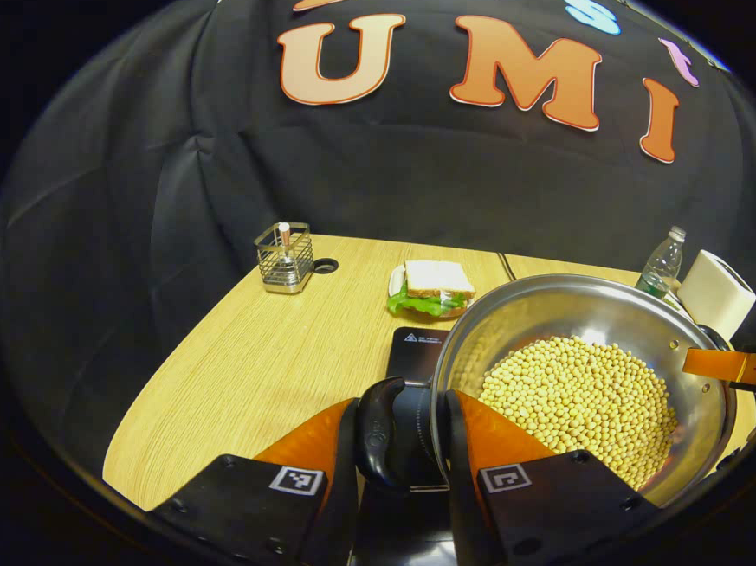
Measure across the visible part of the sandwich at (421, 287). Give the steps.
Actual span ~ 14.9 cm
Edge pixels: (389, 285), (475, 292)
Span in the image = sqrt((475 - 389)**2 + (292 - 285)**2) = 86 px
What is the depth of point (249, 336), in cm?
34.6
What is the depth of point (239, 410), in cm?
23.8
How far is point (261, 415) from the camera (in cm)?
23.9
